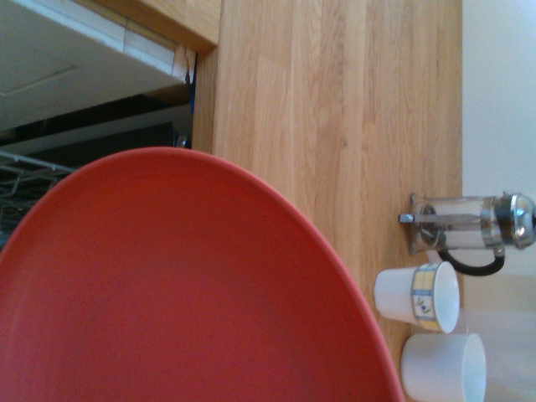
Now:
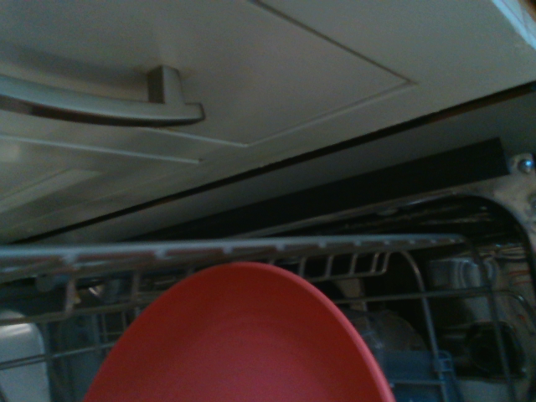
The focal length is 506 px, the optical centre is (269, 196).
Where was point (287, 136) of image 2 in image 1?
[25, 88]
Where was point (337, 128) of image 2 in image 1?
[61, 90]
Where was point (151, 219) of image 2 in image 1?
out of view
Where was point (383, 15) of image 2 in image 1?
out of view
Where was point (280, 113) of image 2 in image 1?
out of view
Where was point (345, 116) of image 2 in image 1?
[53, 80]
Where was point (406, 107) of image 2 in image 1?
[96, 83]
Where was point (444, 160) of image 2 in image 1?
[145, 130]
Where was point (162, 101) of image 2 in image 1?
out of view
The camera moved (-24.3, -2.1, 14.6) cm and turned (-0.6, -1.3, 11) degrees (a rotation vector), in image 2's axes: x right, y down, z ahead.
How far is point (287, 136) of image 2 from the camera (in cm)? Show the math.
Same point in image 1: (25, 88)
Lens distortion: small
Without the rotation = (25, 88) rotated by (0.6, 1.3, -11) degrees = (22, 131)
Shift in x = 22 − 287 = -265 px
Pixels from centre = 22 − 269 = -247 px
Depth = (focal length × move right − pixels from centre × move ahead) / shift = (506 × (-24.3) − (-247) × 14.6) / (-265) = (-12295.8 − (-3606.2)) / (-265) = -8689.6 / (-265) = 32.8 cm
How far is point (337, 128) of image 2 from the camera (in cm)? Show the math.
Same point in image 1: (61, 90)
Lens distortion: small
Without the rotation = (61, 90) rotated by (0.6, 1.3, -11) degrees = (57, 126)
Shift in x = 57 − 337 = -280 px
Pixels from centre = 57 − 269 = -212 px
Depth = (focal length × move right − pixels from centre × move ahead) / shift = (506 × (-24.3) − (-212) × 14.6) / (-280) = (-12295.8 − (-3095.2)) / (-280) = -9200.6 / (-280) = 32.9 cm
